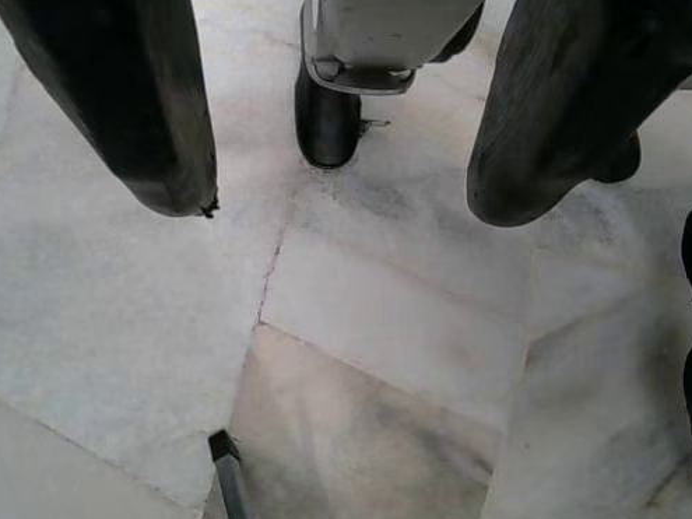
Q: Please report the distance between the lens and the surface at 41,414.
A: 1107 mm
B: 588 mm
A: B: 588 mm
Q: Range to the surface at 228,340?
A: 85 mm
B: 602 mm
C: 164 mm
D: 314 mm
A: B: 602 mm
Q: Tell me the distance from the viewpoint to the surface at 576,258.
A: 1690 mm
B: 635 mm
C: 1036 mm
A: B: 635 mm
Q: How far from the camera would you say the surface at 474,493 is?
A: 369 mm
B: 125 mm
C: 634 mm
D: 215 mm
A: C: 634 mm
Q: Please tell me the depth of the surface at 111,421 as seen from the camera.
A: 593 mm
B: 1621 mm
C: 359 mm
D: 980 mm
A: A: 593 mm
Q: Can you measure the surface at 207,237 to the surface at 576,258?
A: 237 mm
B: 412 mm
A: B: 412 mm
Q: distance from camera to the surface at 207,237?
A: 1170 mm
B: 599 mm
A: B: 599 mm
